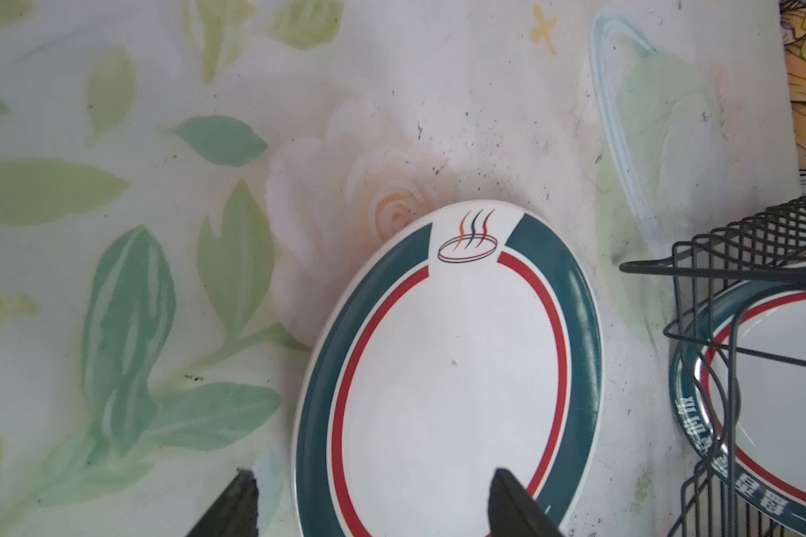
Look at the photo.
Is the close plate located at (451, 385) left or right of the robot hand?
Right

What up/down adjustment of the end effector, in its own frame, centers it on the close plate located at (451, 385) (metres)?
Down 0.037 metres

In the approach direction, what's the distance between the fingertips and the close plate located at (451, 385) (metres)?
0.080 metres

